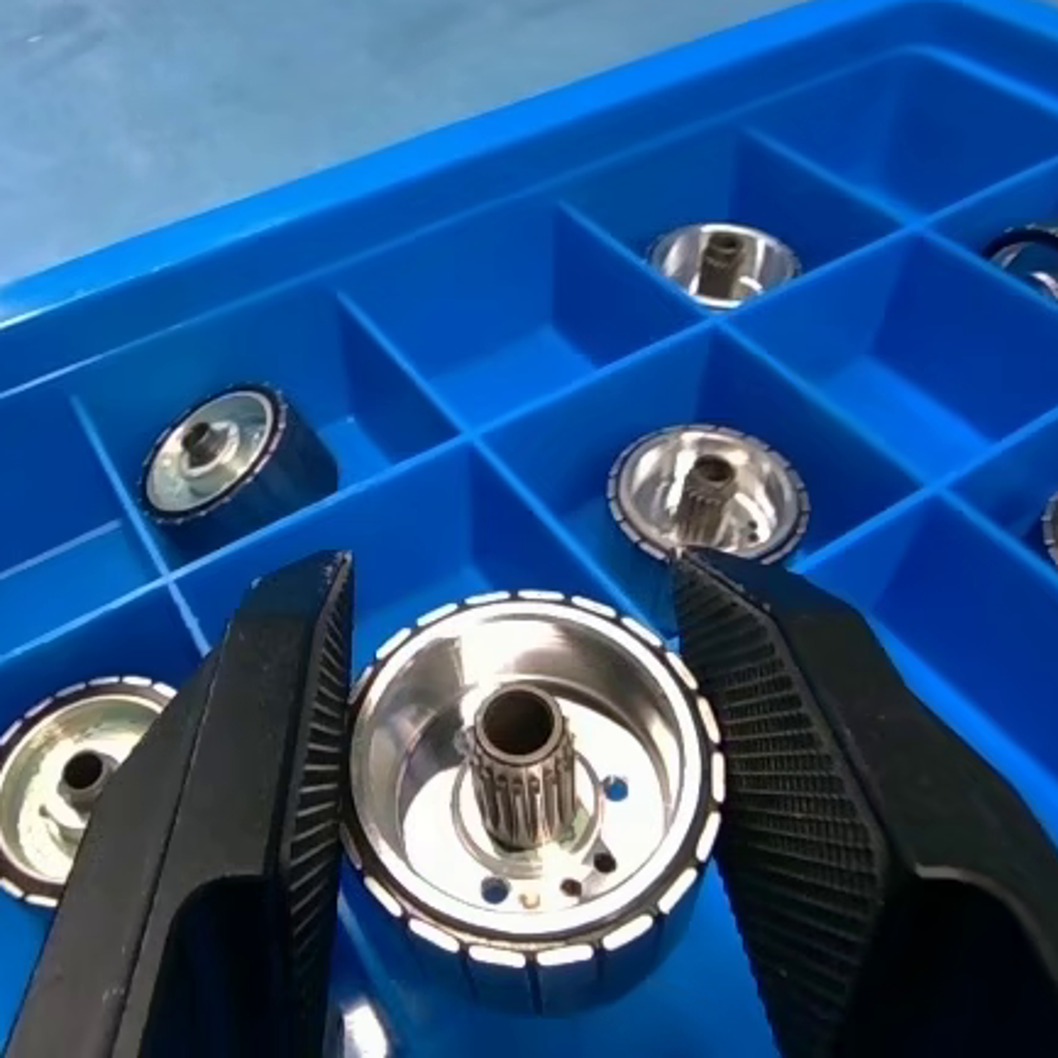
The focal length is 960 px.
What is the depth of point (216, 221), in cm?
17.3
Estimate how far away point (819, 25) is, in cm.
21.7
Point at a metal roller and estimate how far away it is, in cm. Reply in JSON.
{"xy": [526, 792], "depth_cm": 7.9}
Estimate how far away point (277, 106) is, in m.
0.316
